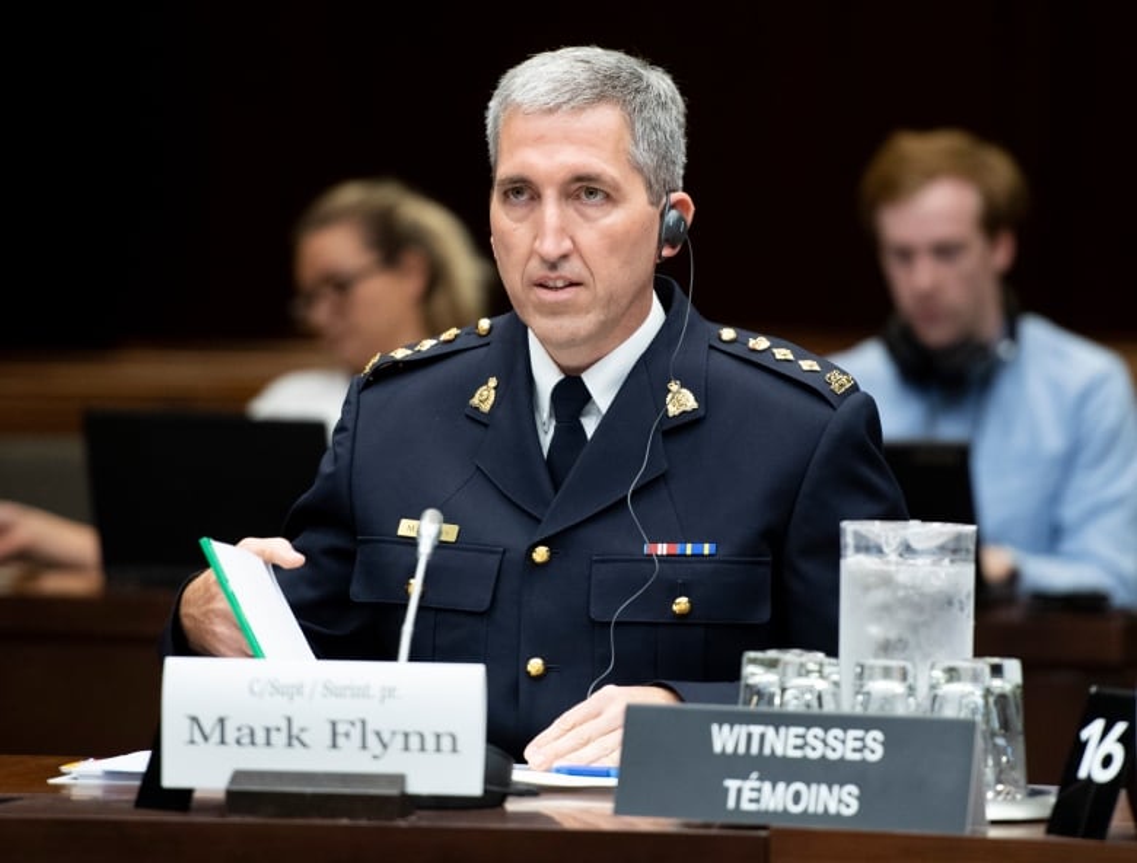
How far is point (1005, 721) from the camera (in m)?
5.620
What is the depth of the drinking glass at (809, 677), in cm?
560.2
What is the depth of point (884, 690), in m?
5.567
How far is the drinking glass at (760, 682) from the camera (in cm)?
562.4
